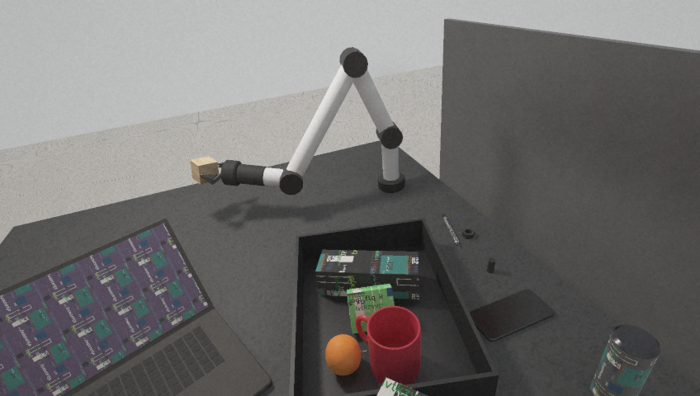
distance from camera to the phone at 510,314?
=> 699 millimeters
what is distance between the cube at 203,168 and the phone at 510,314
=> 814 millimeters
Please tell me the depth of the box at 368,271 as seen from the camera.
=> 745 millimeters
Estimate the true distance between the surface at 174,277 and the surface at 384,317.
=> 430 millimeters
